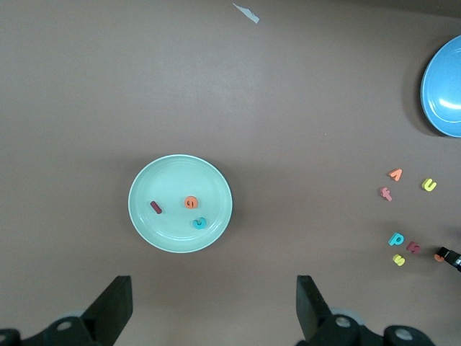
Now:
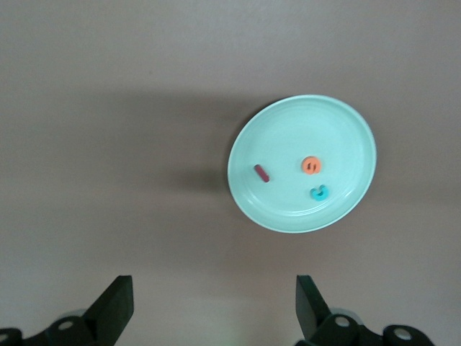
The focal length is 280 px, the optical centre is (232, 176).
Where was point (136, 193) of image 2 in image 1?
[63, 221]
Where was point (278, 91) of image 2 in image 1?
[164, 151]
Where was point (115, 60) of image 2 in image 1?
[55, 129]
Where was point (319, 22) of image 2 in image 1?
[188, 111]
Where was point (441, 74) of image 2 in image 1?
[272, 144]
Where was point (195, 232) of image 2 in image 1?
[108, 253]
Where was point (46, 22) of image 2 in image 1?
[10, 104]
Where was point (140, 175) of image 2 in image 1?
[68, 207]
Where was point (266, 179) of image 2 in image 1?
[159, 212]
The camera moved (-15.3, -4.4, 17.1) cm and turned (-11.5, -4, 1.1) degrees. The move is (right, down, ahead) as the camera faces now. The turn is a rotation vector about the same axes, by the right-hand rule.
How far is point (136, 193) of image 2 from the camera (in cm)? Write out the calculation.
In image 1: (63, 221)
Lens distortion: small
With the camera's turn undone = (63, 221) rotated by (11.5, 4, -1.1) degrees = (91, 167)
Disparity in x = 91 - 136 = -45 px
Pixels from centre = 91 - 232 = -141 px
Depth = (focal length · move right - pixels from centre · move ahead) / disparity = (280 · (-15.3) - (-141) · 17.1) / (-45) = (-4284 - (-2411.1)) / (-45) = -1872.9 / (-45) = 41.6 cm
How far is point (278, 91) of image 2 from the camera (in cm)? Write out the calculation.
In image 1: (164, 151)
Lens distortion: small
With the camera's turn undone = (164, 151) rotated by (11.5, 4, -1.1) degrees = (181, 94)
Disparity in x = 181 - 278 = -97 px
Pixels from centre = 181 - 232 = -51 px
Depth = (focal length · move right - pixels from centre · move ahead) / disparity = (280 · (-15.3) - (-51) · 17.1) / (-97) = (-4284 - (-872.1)) / (-97) = -3411.9 / (-97) = 35.2 cm
